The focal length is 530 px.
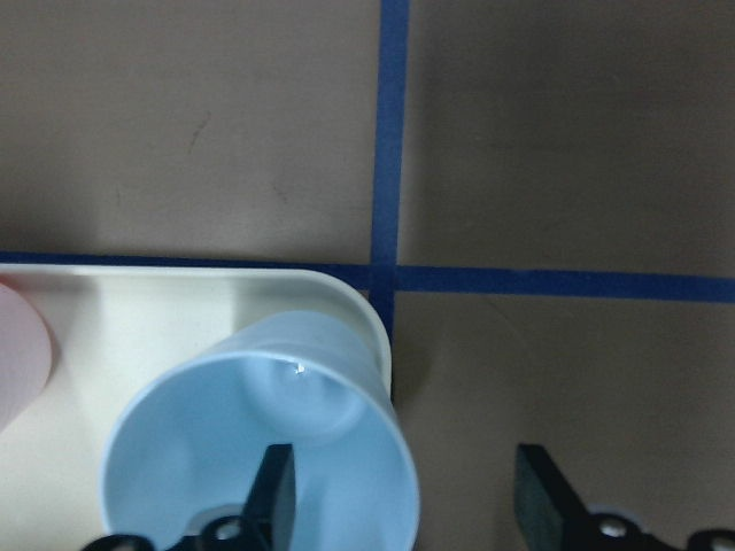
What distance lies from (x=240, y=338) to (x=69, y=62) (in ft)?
0.393

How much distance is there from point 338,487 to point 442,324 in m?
0.070

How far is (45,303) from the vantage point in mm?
202

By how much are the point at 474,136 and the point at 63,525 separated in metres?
0.228

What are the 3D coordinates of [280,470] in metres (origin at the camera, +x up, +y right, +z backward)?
(-0.050, -0.023, -0.137)

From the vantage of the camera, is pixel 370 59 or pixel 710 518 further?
pixel 710 518

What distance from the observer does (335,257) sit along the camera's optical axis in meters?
0.201

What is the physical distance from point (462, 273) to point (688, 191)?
0.088m

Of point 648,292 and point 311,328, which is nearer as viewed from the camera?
point 311,328

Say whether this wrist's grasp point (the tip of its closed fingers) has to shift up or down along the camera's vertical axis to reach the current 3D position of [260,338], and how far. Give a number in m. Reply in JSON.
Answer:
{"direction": "up", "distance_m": 0.040}

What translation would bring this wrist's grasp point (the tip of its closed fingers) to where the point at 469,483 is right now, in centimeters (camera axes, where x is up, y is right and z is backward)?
(-2.7, 2.8, -5.8)

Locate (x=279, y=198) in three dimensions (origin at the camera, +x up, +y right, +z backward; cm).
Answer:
(2.9, -3.4, -19.7)

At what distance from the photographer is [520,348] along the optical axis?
0.680ft

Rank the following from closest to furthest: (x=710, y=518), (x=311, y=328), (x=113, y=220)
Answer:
(x=311, y=328) < (x=113, y=220) < (x=710, y=518)

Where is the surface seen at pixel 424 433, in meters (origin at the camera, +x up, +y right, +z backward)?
(-0.063, 0.022, -0.214)

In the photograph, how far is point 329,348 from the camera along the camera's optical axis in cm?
15.3

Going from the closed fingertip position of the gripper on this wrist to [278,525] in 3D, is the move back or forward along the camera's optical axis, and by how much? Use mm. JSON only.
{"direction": "back", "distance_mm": 37}

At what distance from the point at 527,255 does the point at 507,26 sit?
0.081 meters

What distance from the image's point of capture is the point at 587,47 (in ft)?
0.612

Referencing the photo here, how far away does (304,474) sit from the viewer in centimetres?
19.1

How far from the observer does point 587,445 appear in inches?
8.46

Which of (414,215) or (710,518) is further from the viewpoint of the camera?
(710,518)

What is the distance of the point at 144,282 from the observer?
0.659 feet

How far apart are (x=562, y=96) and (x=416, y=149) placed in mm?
55

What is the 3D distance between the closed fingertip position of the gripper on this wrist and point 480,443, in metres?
0.064

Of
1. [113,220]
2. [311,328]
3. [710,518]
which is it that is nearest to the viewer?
[311,328]

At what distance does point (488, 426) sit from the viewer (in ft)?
0.700
